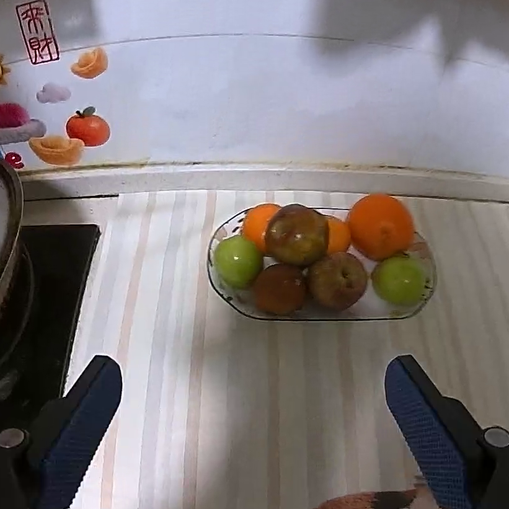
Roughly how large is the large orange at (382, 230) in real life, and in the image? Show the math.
True span ≈ 7.6 cm
Edges: (366, 196), (393, 254)
Span in the image = √((393 - 366)² + (254 - 196)²) = 64 px
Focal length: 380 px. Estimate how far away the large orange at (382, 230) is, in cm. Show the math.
Depth = focal length × true span / span in the image = 380 × 7.6 / 64 = 45.1 cm
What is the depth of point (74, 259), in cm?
46.5
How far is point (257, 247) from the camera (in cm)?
42.5
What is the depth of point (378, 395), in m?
0.377
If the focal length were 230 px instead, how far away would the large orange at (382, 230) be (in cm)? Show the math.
Depth = focal length × true span / span in the image = 230 × 7.6 / 64 = 27.3 cm
